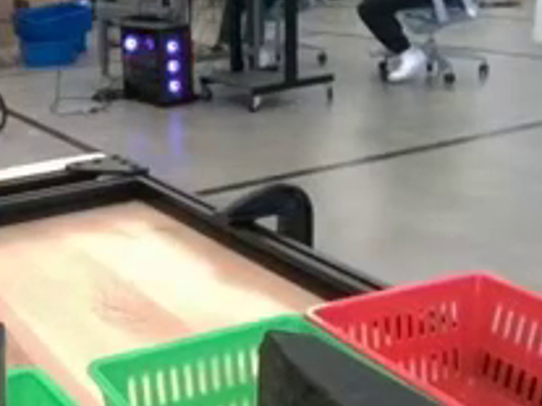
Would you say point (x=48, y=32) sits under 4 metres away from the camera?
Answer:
No
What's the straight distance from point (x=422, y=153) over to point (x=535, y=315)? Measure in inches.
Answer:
149.8 inches
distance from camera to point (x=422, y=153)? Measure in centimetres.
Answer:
421.0 centimetres
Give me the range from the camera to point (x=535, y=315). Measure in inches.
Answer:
17.9 inches
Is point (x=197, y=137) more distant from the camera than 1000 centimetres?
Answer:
No
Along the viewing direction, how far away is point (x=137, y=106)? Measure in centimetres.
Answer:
514.0 centimetres
